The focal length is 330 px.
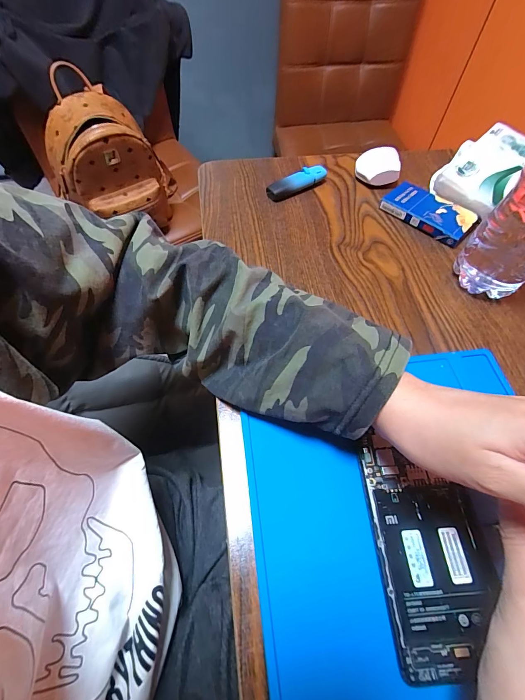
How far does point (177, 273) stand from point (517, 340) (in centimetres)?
31.6

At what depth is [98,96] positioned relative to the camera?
1.995 feet

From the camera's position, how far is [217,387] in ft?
0.873

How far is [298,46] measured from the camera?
982 mm

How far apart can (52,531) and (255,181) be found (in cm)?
43.5

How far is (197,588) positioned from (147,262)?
371mm

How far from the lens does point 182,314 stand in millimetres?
267

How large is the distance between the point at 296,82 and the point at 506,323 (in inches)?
44.13

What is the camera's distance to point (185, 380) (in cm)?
51.1

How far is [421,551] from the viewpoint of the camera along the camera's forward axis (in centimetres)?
21.4

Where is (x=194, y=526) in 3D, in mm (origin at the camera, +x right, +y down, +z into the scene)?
(-87, 226, 421)

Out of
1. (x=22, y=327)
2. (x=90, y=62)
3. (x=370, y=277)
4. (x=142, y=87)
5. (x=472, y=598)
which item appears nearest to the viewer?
(x=472, y=598)

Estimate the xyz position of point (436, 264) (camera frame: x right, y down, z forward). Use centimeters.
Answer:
(18.9, -9.3, 35.9)

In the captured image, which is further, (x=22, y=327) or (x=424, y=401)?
(x=22, y=327)

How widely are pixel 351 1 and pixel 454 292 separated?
1.063 meters

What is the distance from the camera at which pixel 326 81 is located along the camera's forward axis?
3.496 feet

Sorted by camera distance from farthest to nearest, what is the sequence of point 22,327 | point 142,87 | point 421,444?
point 142,87
point 22,327
point 421,444

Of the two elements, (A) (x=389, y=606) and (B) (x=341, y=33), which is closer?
(A) (x=389, y=606)

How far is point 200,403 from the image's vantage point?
0.520 m

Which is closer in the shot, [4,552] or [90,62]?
[4,552]

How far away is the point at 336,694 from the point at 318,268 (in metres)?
0.325

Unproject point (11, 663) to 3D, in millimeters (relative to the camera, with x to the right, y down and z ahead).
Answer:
(-160, 200, 210)

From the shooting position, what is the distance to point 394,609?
19.6cm
